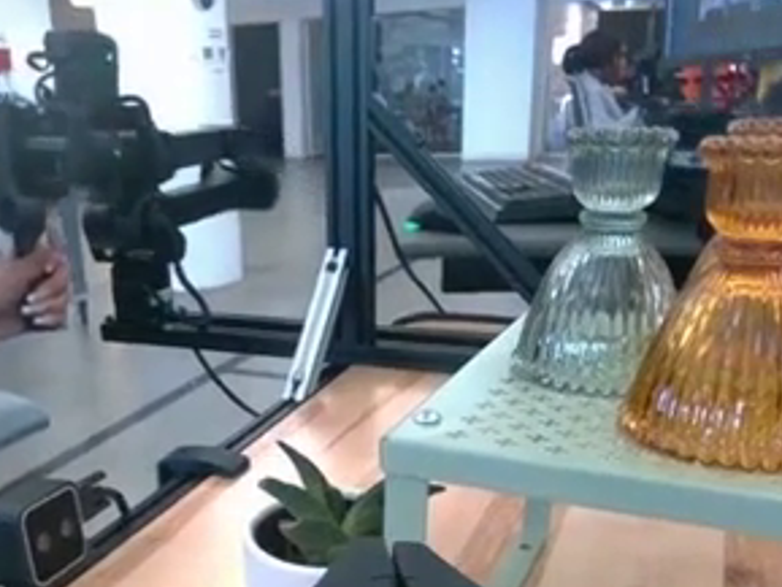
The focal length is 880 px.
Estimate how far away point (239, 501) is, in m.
0.554
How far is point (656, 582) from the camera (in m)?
0.451
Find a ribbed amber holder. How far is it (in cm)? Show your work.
Location: (734, 404)
Endpoints: (737, 136), (737, 466)
Apparent span = 466 - 136 = 330 px
Actual span ≈ 9.4 cm
Depth = focal length × actual span / apparent span = 880 × 9.4 / 330 = 25.1 cm
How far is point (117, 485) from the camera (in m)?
0.548
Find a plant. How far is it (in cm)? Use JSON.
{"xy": [334, 518], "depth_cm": 35.8}
